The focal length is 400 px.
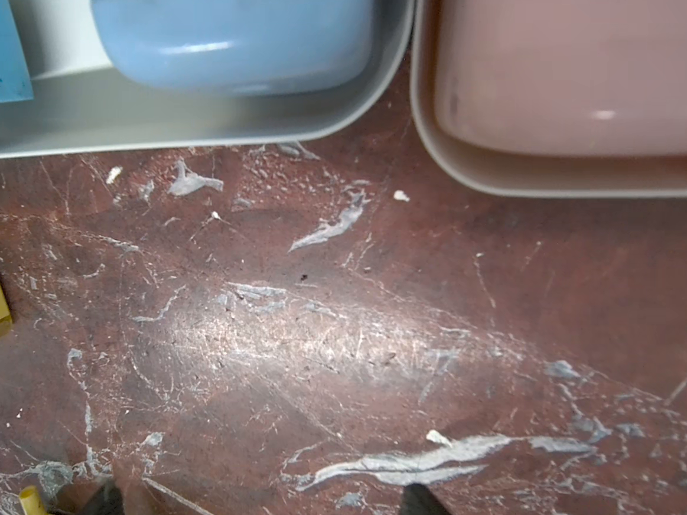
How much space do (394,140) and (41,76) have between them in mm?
150

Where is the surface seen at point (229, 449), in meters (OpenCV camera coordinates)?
(-0.061, 0.096, 0.201)

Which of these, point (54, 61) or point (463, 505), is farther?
point (463, 505)

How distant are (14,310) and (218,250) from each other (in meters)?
0.14

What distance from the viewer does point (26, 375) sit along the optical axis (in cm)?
20.5

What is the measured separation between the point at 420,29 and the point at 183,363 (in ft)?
0.54

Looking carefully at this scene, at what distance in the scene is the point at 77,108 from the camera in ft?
0.47

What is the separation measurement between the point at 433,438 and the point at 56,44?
22.5 centimetres

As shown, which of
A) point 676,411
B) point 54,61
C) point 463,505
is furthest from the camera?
point 463,505

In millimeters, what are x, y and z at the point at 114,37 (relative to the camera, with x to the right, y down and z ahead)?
(-44, -39, 70)

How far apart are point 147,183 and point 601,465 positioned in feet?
0.70

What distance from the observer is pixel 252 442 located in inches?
7.80

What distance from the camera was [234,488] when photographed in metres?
0.21

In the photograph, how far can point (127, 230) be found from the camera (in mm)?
171

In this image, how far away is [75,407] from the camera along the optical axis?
0.680 ft

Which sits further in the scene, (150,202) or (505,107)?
(150,202)

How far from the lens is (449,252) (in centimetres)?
16.0

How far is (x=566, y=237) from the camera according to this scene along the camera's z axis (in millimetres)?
155

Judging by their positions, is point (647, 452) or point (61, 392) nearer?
point (647, 452)

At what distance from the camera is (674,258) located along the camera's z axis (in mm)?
154

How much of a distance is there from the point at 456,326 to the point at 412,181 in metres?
0.06

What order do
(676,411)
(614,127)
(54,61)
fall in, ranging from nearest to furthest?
(614,127), (54,61), (676,411)

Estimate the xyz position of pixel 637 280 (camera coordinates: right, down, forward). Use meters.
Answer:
(0.095, 0.008, 0.157)
